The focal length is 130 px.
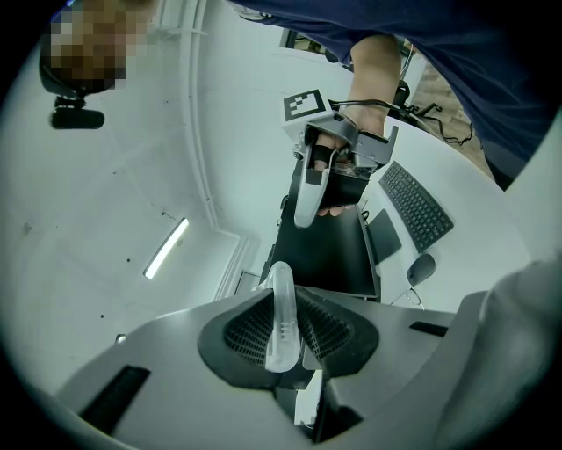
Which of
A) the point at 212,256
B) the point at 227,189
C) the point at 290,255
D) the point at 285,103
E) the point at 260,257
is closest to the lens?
the point at 285,103

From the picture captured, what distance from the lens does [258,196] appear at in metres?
2.777

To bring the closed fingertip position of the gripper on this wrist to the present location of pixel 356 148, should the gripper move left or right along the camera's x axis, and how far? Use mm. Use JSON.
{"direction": "right", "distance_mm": 83}

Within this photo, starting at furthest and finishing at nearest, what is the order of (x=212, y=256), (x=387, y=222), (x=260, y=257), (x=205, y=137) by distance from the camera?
(x=260, y=257) → (x=212, y=256) → (x=205, y=137) → (x=387, y=222)

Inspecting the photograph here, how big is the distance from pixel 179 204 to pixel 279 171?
223.7 cm

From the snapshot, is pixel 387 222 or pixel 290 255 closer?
pixel 290 255

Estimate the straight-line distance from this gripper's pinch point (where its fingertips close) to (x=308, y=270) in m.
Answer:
0.241

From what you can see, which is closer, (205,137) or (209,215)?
(205,137)

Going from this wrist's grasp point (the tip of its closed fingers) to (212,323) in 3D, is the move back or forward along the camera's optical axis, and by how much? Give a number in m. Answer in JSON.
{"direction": "back", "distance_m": 0.059}

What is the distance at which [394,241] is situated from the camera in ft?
1.343

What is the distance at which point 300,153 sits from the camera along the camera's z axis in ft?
0.640

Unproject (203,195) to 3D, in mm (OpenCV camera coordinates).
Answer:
(-1644, -579, 2498)

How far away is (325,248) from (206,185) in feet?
9.025

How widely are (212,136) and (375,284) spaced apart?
2.803 meters

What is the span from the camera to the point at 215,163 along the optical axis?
2.354 meters

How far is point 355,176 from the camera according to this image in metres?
0.174

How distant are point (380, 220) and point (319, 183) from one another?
0.542 meters

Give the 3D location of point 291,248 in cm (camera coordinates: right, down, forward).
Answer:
(2.6, 7.1, 37.0)

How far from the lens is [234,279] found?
9.853 ft

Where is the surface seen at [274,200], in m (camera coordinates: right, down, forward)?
(-0.162, -0.478, 2.782)

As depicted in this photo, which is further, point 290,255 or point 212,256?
point 212,256

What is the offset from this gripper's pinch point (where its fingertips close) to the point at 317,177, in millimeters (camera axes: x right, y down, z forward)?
(35, -109, 42)

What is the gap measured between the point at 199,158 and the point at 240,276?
113.12 inches

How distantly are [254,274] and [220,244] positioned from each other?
1.214m

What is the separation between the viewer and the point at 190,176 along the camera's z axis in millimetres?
2543

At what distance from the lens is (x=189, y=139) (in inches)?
61.87

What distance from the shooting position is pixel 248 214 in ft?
10.628
